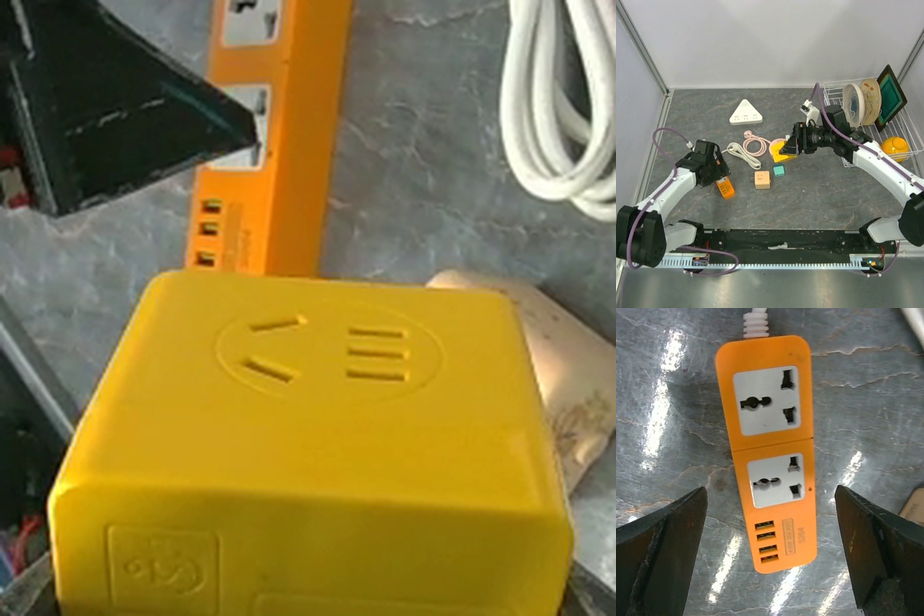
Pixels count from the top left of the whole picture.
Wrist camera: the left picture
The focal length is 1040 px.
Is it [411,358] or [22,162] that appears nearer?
[411,358]

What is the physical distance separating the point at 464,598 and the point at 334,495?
0.020 m

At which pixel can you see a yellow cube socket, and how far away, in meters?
(311,546), 0.113 meters

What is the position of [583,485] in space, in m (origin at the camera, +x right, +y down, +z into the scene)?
(0.092, 0.060, 0.342)

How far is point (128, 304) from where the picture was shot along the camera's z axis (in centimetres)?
52.4

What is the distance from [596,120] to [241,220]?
0.510 ft

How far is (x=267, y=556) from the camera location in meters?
0.114

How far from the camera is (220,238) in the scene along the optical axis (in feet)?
1.416

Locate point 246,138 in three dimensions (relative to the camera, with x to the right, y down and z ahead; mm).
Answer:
(-21, -59, 375)

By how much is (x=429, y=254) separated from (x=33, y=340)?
27.9 centimetres

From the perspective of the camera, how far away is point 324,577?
0.114 metres

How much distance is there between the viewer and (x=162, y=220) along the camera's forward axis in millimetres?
509

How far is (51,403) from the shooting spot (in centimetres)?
56.1

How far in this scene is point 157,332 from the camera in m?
0.144

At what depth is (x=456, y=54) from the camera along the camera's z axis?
39.4cm

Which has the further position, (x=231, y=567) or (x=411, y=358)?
(x=411, y=358)

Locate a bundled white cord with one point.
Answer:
(556, 30)

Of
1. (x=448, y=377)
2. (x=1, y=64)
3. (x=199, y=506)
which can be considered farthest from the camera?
(x=1, y=64)

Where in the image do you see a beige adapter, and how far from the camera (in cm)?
[575, 371], 29.8 cm
